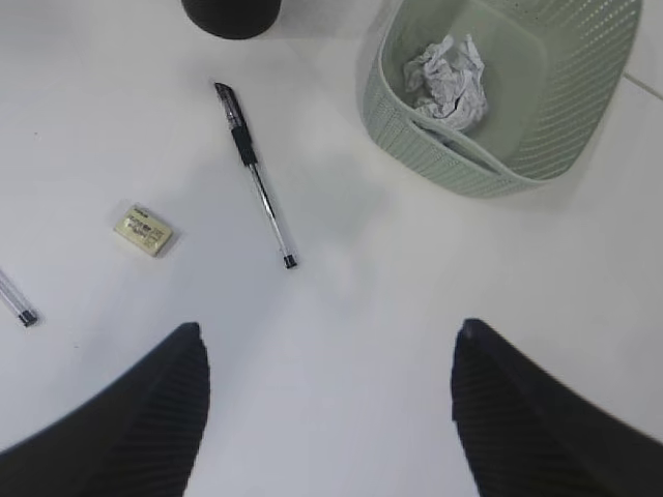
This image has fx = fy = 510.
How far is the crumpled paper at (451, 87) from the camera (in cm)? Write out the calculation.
Real size ≈ 7.0 cm
Opposite edges: (429, 44), (471, 127)
Size in pixels = √((471 − 429)² + (127 − 44)²) = 93 px
Distance = focal length × real size ÷ size in pixels = 510 × 7.0 ÷ 93 = 38.4 cm
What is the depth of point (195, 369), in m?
0.106
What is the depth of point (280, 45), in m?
0.412
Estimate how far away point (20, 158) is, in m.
0.353
